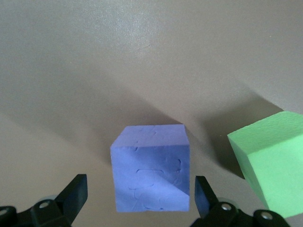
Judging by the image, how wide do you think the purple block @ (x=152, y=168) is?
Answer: About 6.1 centimeters
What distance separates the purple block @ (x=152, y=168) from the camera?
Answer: About 14.3 centimeters
